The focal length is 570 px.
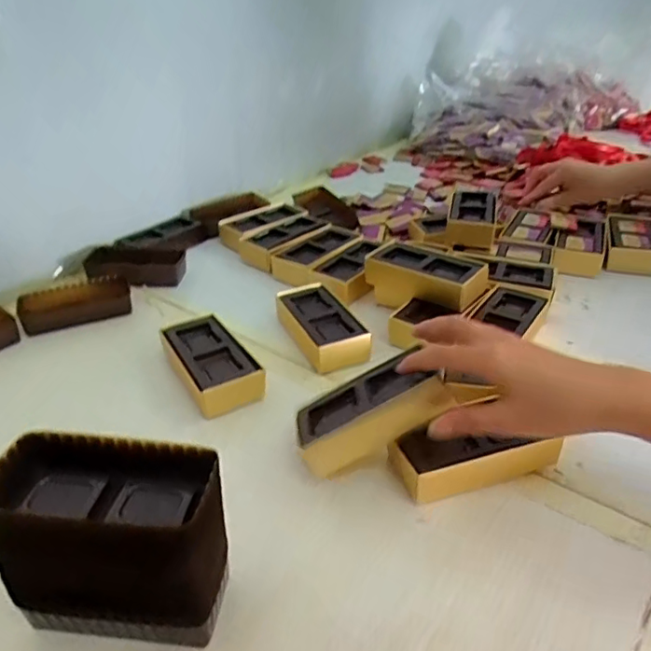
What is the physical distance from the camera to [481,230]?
677mm

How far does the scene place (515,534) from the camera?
0.386m

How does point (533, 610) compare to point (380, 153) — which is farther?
point (380, 153)

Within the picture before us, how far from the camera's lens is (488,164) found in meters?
1.024

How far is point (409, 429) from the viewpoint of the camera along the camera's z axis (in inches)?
15.99

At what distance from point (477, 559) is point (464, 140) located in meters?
0.873

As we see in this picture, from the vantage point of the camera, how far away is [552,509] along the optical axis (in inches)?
15.71

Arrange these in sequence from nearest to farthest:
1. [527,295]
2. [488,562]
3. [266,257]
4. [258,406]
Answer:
1. [488,562]
2. [258,406]
3. [527,295]
4. [266,257]

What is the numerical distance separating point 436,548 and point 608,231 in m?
0.531

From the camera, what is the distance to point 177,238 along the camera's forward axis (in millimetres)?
787

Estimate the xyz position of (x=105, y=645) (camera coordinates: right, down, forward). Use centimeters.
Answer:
(-12.5, 18.3, 32.7)

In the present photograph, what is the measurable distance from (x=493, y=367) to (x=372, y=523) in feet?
0.445

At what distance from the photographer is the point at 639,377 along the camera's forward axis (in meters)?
0.351

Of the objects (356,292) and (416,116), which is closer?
(356,292)

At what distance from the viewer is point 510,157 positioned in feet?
3.399

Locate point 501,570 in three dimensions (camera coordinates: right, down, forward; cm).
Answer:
(11.2, 15.6, 36.6)

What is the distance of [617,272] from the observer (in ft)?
2.251

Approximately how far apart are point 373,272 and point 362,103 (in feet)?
1.955

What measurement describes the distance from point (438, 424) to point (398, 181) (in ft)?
2.325

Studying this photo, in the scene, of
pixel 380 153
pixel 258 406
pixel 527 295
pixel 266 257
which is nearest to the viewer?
pixel 258 406

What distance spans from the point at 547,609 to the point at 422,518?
0.092 metres

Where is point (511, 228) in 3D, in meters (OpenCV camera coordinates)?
(0.237, -0.123, 0.730)

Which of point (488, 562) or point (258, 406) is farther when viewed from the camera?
point (258, 406)
